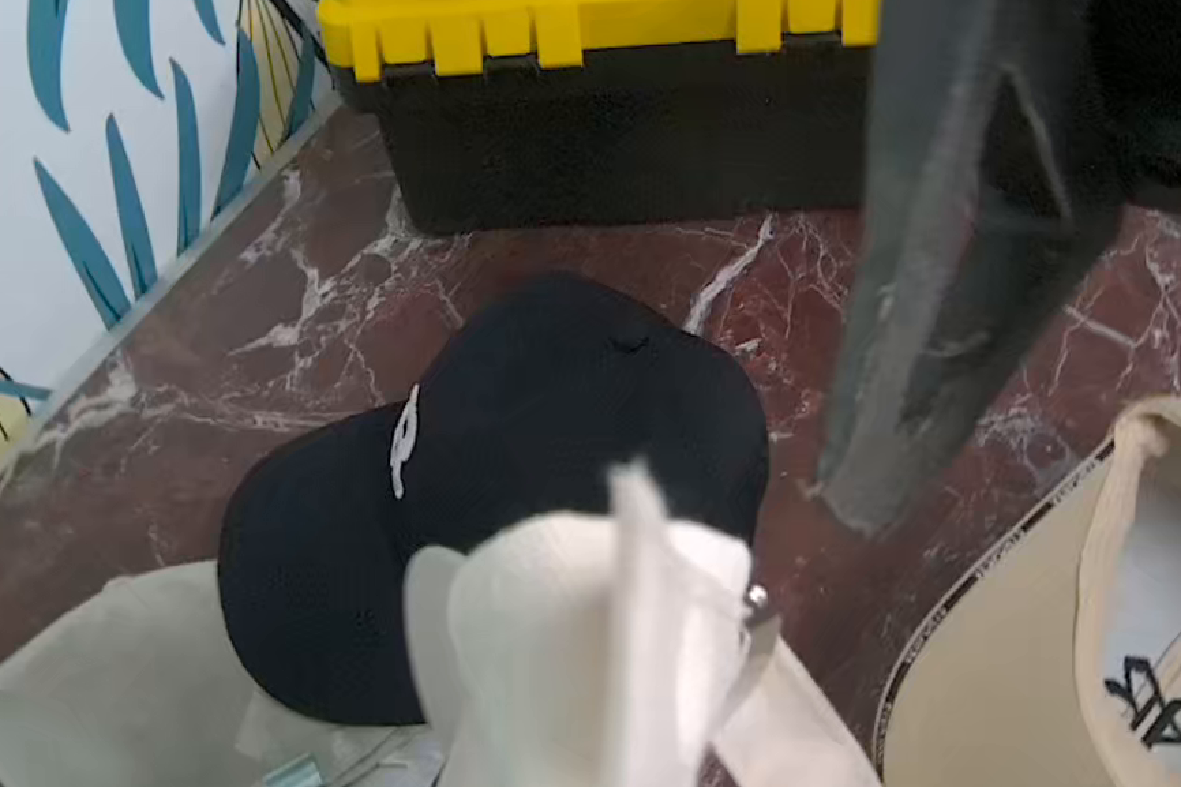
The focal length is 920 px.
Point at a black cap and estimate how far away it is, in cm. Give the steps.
Location: (569, 386)
Edge pixels: (229, 637), (733, 359)
Span in the image = √((733 − 229)² + (637 − 359)²) = 576 px
Real span ≈ 23.7 cm
Distance from the camera = focal length × real span ÷ span in the image = 920 × 23.7 ÷ 576 = 37.9 cm
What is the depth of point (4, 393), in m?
0.536
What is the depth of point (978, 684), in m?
0.310
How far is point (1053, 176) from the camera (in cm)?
13.9
